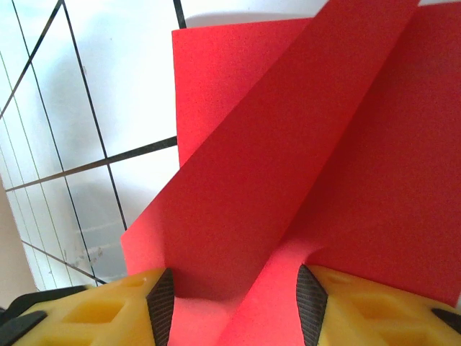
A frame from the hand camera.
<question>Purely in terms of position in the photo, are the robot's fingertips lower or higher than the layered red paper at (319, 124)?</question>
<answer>lower</answer>
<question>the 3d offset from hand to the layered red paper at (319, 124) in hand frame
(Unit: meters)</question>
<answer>0.020 metres to the right, 0.052 metres up and 0.001 metres forward</answer>
